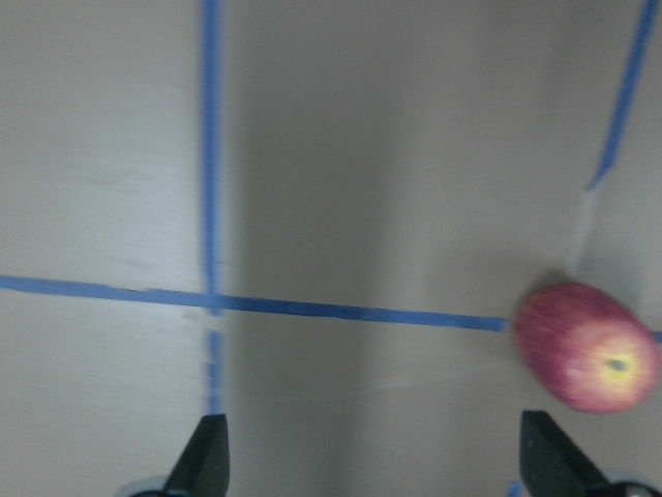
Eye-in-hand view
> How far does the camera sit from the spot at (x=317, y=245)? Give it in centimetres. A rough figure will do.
31
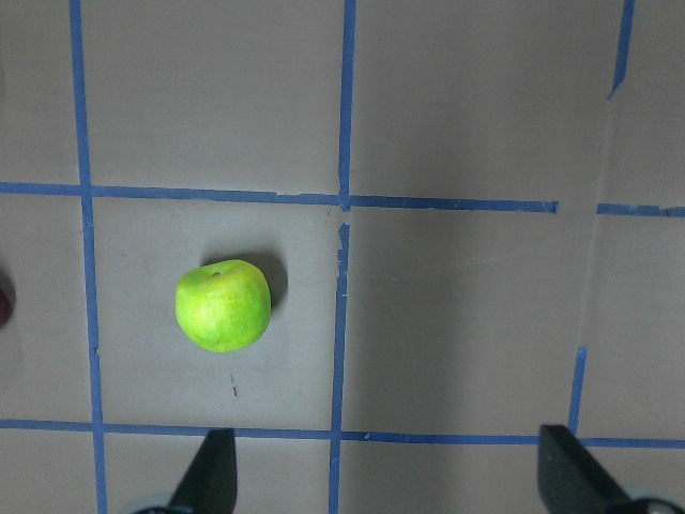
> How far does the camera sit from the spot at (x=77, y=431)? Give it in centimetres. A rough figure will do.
50
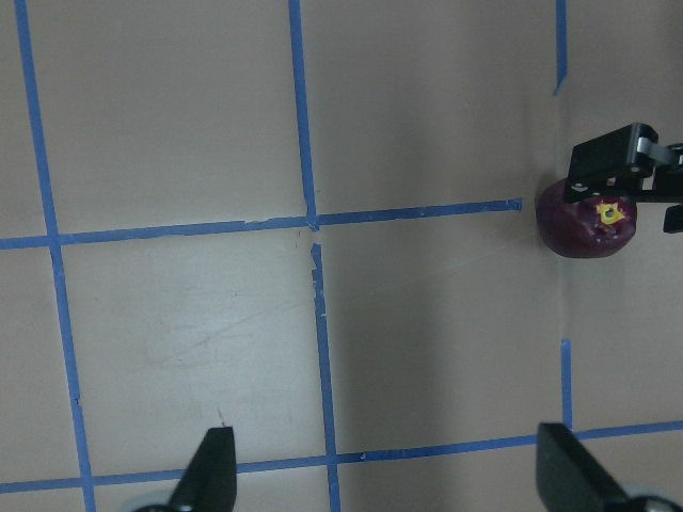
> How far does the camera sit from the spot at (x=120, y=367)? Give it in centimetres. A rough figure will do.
47
